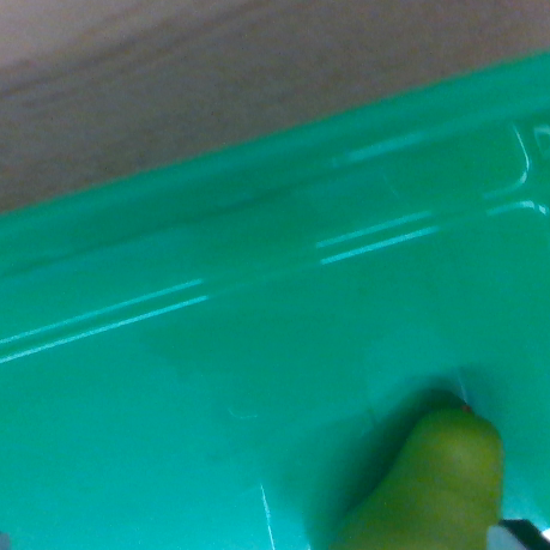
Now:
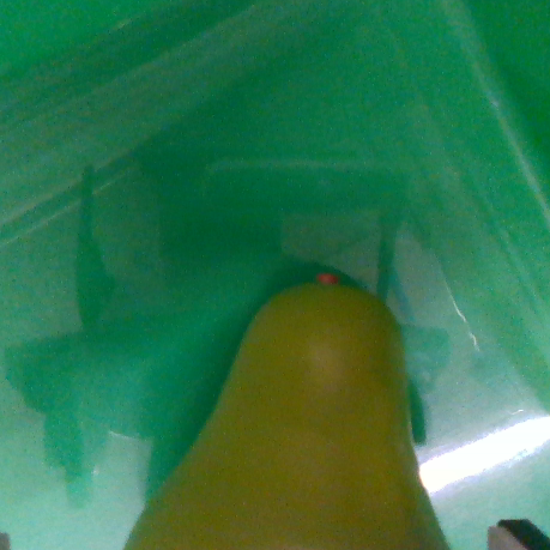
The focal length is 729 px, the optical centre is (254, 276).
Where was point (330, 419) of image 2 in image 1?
[462, 488]
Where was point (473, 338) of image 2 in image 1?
[538, 458]
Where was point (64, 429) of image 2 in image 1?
[286, 460]
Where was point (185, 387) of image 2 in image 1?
[361, 451]
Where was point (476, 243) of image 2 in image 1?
[549, 402]
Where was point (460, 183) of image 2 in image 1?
[546, 366]
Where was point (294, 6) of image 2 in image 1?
[468, 250]
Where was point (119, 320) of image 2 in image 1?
[332, 404]
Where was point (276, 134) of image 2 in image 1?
[444, 317]
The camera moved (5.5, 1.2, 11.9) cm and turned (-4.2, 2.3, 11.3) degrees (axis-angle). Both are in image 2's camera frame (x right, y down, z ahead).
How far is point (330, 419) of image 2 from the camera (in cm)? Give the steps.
Same point in image 1: (462, 488)
Lens distortion: small
With the camera's turn undone = (462, 488) rotated by (4.2, -2.3, -11.3) degrees = (459, 389)
Parallax in x = 459 - 330 = 129 px
Pixels from centre = 459 - 254 = 205 px
Depth = (focal length * move right - pixels from centre * move ahead) / parallax = (729 * 5.5 - 205 * 11.9) / 129 = (4009.5 - 2439.5) / 129 = 1570 / 129 = 12.2 cm
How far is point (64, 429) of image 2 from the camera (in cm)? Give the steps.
Same point in image 1: (286, 460)
Lens distortion: small
With the camera's turn undone = (286, 460) rotated by (4.2, -2.3, -11.3) degrees = (286, 397)
Parallax in x = 286 - 64 = 222 px
Pixels from centre = 286 - 254 = 32 px
Depth = (focal length * move right - pixels from centre * move ahead) / parallax = (729 * 5.5 - 32 * 11.9) / 222 = (4009.5 - 380.8) / 222 = 3628.7 / 222 = 16.3 cm
